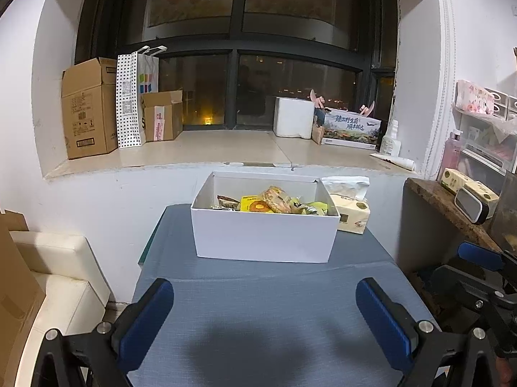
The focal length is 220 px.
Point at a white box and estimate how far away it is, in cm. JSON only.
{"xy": [223, 235], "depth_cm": 42.3}
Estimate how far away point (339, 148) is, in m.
0.90
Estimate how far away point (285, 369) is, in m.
0.26
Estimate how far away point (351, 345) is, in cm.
29.6
